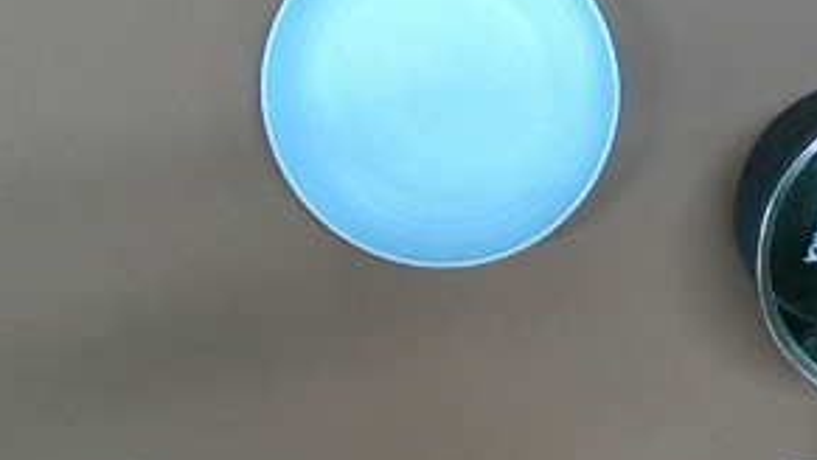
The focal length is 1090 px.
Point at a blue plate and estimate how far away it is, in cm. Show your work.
Location: (439, 93)
Edges: (262, 91), (621, 91)
Size in the image = 621 - 262 = 359 px
Physical size ~ 20.0 cm
Distance = focal length * physical size / size in the image = 1090 * 20.0 / 359 = 60.7 cm
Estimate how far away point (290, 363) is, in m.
0.653
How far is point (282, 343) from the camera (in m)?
0.651
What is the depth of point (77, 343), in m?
0.651
